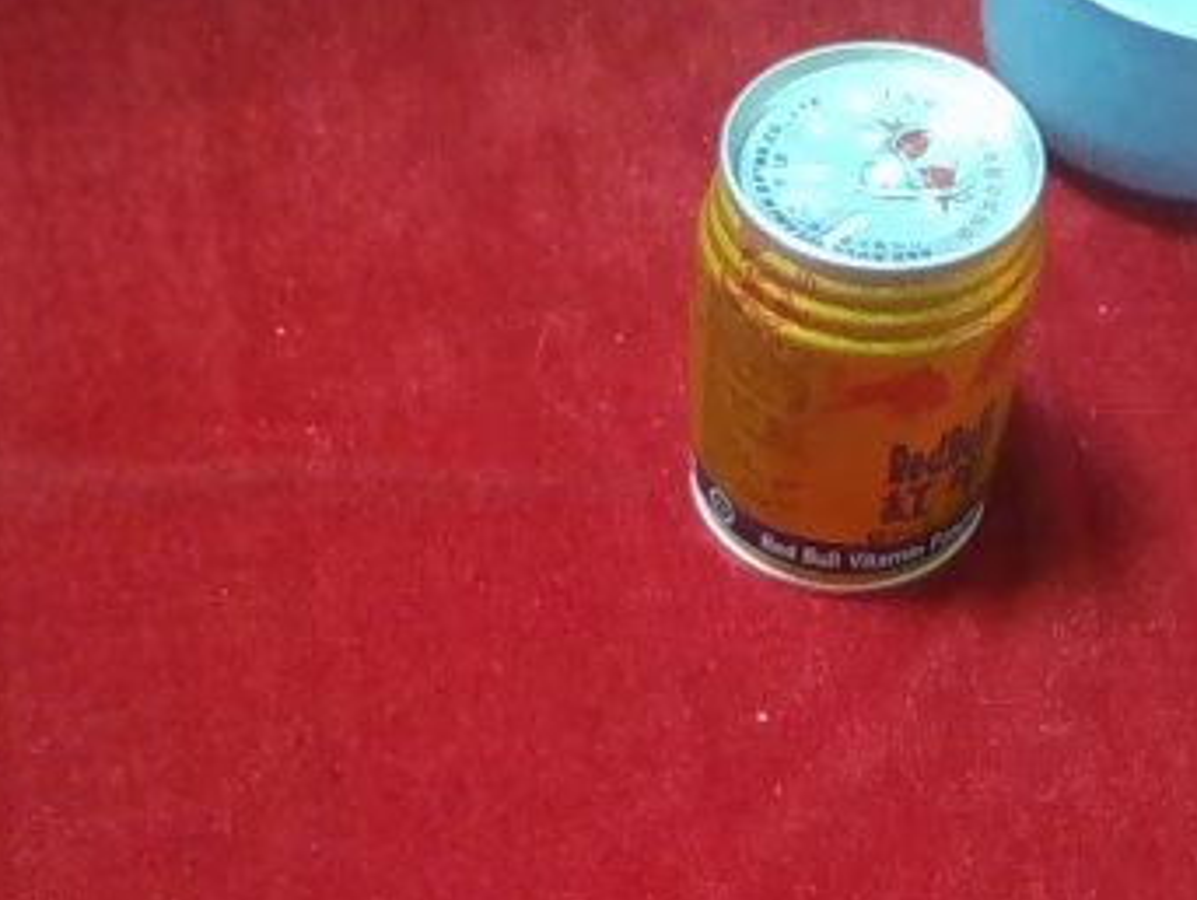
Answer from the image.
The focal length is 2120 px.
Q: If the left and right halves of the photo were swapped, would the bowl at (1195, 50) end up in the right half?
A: no
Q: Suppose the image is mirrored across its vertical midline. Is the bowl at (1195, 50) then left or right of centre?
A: left
